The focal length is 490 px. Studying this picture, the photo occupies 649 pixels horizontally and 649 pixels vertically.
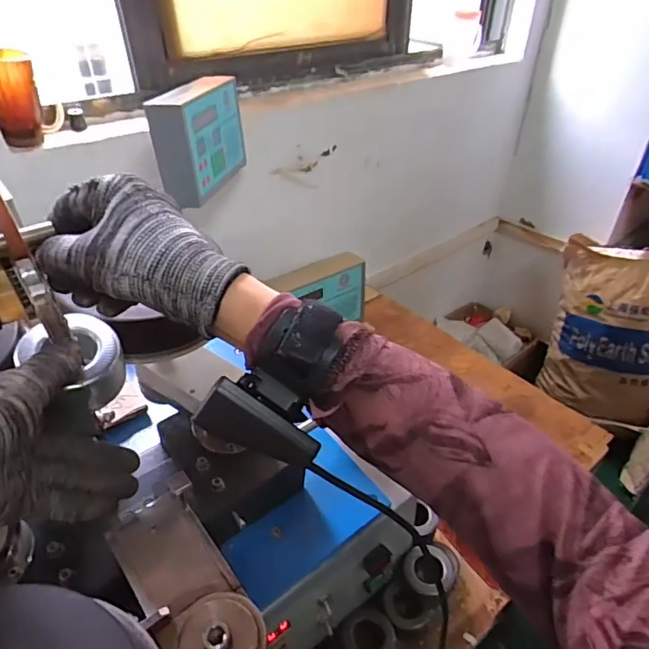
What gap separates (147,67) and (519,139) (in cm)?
112.6

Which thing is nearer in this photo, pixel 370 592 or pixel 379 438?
pixel 379 438

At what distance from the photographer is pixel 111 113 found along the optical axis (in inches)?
35.32

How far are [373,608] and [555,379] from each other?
3.797 feet

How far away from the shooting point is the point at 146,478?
441 millimetres

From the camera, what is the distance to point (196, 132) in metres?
0.760

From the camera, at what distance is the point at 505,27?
1.382 m

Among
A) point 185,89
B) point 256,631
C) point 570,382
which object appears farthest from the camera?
point 570,382

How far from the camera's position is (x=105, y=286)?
275 mm

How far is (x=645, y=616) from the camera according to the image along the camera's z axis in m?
0.192

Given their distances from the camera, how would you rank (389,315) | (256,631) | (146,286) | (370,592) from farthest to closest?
(389,315) → (370,592) → (256,631) → (146,286)

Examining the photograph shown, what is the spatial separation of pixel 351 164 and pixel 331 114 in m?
0.115

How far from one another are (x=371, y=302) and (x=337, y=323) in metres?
0.894

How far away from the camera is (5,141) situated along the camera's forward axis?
0.762m

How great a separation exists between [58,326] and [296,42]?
3.155 ft

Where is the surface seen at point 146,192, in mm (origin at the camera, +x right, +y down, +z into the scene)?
(-102, -75, 291)

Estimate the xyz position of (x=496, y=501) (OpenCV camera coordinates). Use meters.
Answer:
(0.084, 0.087, 0.231)

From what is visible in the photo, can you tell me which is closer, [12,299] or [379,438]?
[379,438]

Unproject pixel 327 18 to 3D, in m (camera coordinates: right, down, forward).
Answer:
(0.008, -0.639, 1.083)

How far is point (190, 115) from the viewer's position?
29.15 inches

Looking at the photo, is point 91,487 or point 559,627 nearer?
point 559,627

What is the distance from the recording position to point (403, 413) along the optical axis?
250 mm
